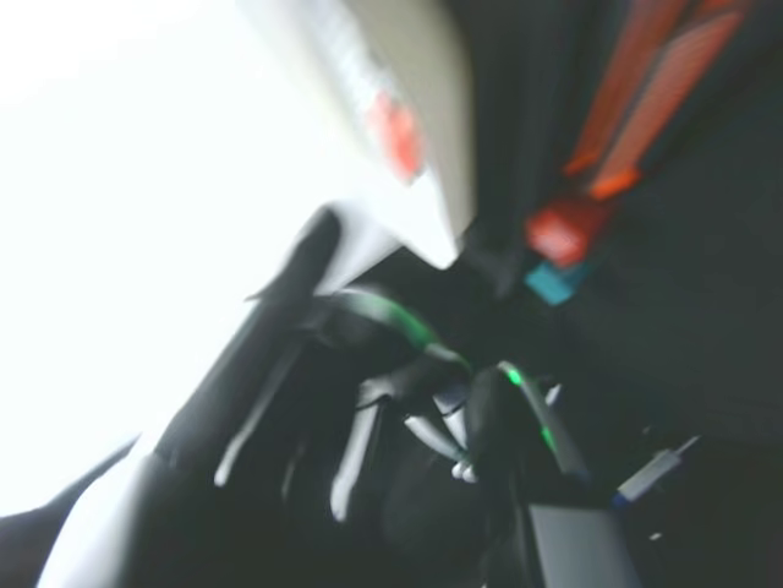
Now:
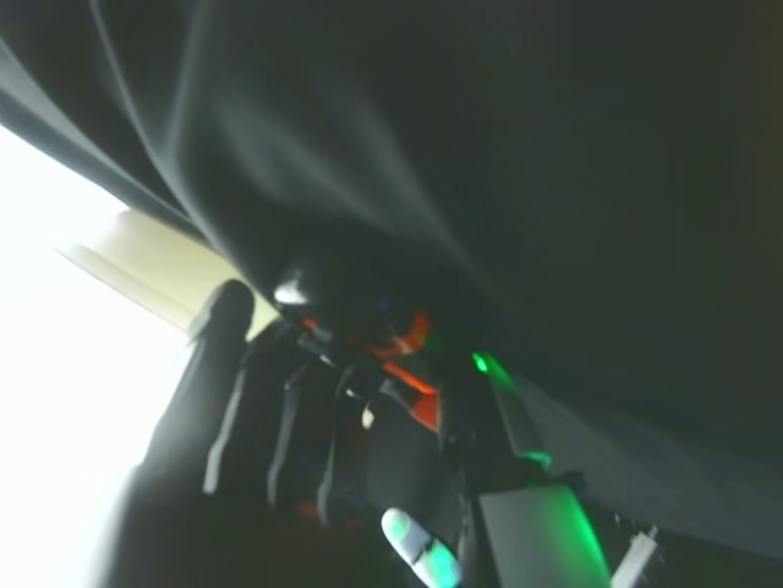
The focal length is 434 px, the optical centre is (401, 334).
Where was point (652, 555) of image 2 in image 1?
[671, 469]
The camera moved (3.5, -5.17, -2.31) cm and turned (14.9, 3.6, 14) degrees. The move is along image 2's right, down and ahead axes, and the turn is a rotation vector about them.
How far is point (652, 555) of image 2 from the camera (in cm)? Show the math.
Same point in image 1: (671, 469)
Lens distortion: too large to triangulate
Estimated depth: about 45.8 cm
